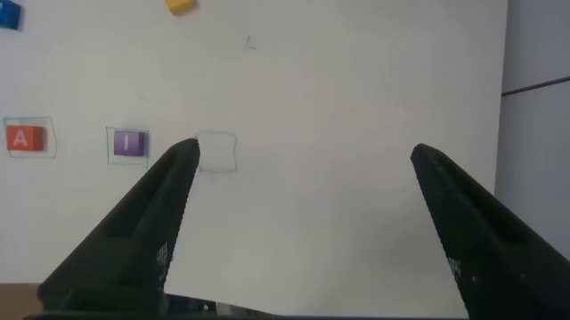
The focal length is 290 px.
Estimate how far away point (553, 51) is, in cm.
31.7
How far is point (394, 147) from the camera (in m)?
0.36
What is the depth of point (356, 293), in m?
0.37
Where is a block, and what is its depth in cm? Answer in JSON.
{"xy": [24, 136], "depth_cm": 33.7}
